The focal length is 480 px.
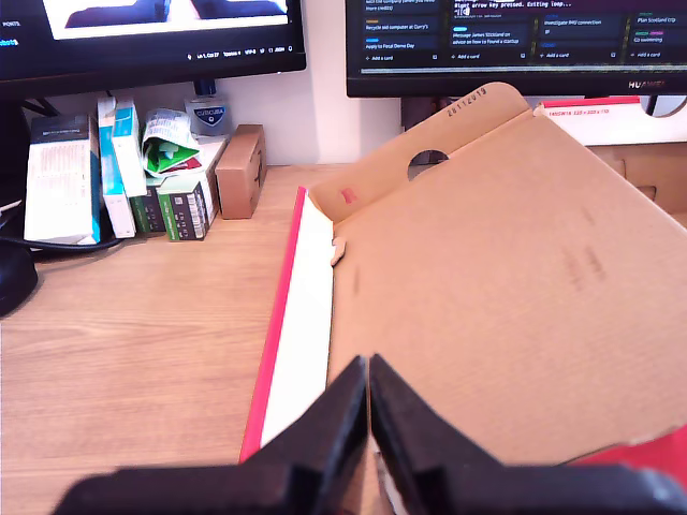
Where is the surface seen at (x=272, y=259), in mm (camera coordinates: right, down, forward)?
(-75, -8, 437)

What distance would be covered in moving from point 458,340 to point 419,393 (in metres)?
0.035

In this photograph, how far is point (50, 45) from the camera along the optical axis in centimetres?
43.6

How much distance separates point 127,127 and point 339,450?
44.8cm

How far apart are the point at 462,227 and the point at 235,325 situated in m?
0.178

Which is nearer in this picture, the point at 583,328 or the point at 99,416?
the point at 583,328

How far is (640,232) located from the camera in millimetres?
238

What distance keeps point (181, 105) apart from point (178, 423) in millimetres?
446

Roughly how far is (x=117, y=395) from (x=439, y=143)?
1.092 ft

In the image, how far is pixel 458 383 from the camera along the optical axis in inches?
9.29

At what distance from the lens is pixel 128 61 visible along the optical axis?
0.468 meters

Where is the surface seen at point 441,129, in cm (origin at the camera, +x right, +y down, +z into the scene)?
(7.9, -12.8, 44.9)

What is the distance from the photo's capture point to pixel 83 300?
387 millimetres

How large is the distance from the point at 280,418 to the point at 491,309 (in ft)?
0.404

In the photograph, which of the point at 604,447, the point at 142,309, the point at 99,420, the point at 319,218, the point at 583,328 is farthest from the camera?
the point at 319,218

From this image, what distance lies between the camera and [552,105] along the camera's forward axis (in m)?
0.443

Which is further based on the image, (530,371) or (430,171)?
(430,171)

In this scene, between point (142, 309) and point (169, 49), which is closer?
point (142, 309)

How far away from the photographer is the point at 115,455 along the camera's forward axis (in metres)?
0.264

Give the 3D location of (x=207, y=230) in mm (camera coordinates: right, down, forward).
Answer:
(-146, -37, 481)

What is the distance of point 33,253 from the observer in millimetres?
450

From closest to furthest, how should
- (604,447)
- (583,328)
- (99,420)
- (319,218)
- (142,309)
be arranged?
(604,447), (583,328), (99,420), (142,309), (319,218)

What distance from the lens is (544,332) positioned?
0.228 m
